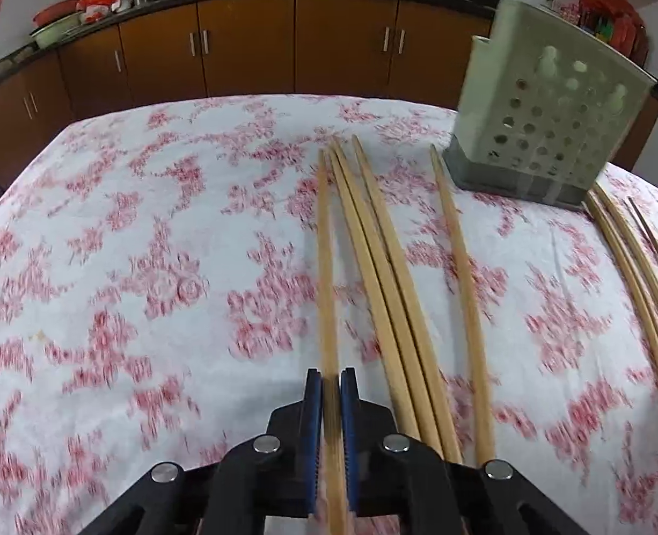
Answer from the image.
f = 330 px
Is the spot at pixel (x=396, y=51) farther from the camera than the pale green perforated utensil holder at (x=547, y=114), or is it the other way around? The spot at pixel (x=396, y=51).
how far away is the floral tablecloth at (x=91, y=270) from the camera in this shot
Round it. Roughly 6 inches.
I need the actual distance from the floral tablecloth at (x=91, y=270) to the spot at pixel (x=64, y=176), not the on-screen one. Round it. Roughly 6 inches.
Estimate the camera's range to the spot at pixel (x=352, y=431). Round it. Roughly 3 inches.
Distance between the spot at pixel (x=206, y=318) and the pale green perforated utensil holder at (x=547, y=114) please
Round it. Roughly 9 inches.
